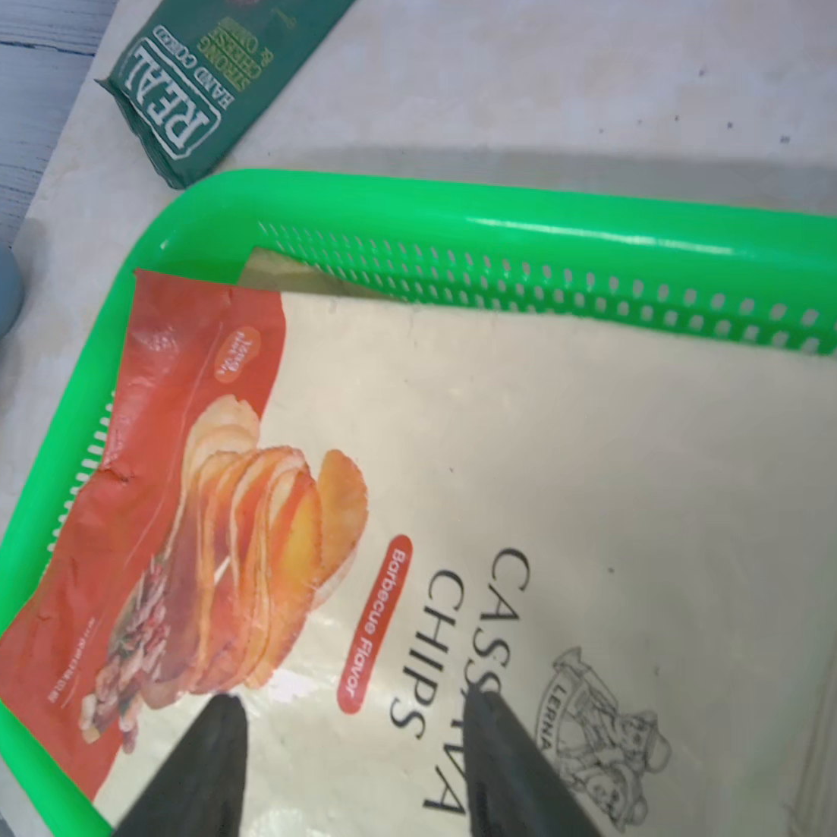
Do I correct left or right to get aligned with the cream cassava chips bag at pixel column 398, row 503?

Right.

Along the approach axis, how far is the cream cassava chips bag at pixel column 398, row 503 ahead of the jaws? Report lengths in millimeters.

~70 mm.

